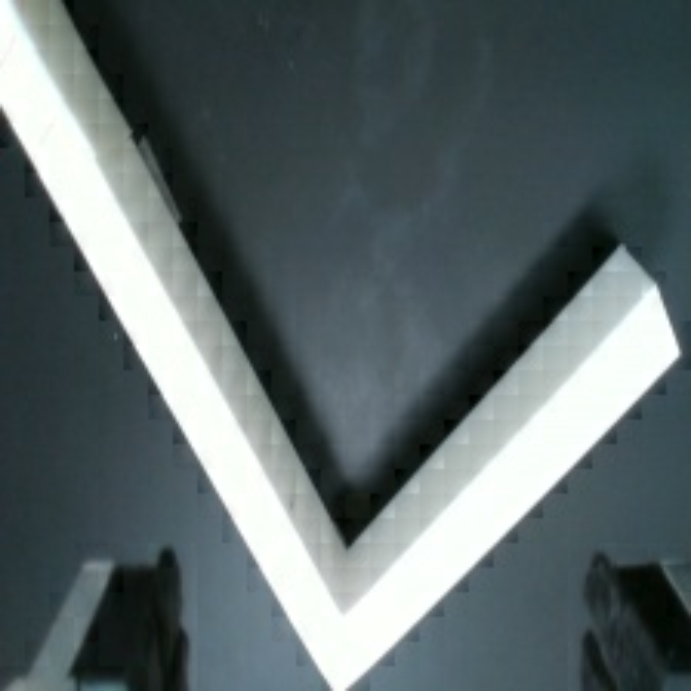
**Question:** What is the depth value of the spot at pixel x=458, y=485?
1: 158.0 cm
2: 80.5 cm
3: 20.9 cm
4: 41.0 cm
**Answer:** 3

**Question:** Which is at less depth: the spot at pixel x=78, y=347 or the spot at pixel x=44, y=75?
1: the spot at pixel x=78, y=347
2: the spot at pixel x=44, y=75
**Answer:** 2

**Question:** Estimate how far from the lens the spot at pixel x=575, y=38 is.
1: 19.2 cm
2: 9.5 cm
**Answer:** 1

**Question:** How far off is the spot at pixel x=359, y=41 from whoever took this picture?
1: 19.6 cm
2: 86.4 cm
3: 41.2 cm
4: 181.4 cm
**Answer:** 1

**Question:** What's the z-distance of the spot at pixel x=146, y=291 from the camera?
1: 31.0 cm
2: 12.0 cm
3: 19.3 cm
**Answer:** 3

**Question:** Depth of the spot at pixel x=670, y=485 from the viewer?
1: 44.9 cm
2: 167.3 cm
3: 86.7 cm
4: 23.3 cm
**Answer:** 4

